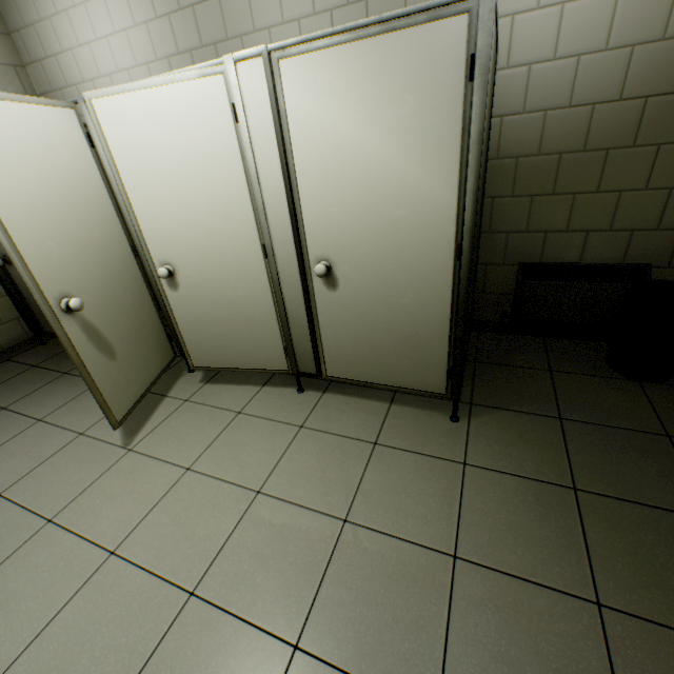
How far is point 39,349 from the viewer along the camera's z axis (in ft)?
12.1

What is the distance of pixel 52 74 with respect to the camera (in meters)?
3.36

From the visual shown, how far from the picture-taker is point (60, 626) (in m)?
1.37

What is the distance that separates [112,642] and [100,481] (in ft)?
3.04

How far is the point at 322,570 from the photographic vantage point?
1.44 m

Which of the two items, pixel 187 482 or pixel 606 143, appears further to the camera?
pixel 606 143

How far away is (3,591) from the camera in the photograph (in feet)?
4.95

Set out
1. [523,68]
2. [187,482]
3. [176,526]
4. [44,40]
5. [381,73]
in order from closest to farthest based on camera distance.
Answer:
1. [381,73]
2. [176,526]
3. [187,482]
4. [523,68]
5. [44,40]

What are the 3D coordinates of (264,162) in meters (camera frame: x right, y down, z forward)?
(-0.37, -0.90, 1.73)

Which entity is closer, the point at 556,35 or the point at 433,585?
the point at 433,585

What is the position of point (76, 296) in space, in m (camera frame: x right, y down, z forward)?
(-1.46, -0.23, 1.88)

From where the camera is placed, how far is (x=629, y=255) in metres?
2.32

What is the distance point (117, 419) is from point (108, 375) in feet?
0.94

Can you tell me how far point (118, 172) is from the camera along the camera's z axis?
1.94 metres

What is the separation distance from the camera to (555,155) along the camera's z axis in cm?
220

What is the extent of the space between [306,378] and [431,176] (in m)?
1.70

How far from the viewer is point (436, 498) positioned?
167cm

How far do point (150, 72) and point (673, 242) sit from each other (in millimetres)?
4273

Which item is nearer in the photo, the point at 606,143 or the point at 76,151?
the point at 76,151

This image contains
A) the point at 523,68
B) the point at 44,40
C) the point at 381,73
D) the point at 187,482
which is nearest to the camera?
the point at 381,73

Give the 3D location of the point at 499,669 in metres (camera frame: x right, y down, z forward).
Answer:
(0.54, 1.10, 1.12)

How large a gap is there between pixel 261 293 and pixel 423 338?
104 centimetres

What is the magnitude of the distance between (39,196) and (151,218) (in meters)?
0.51
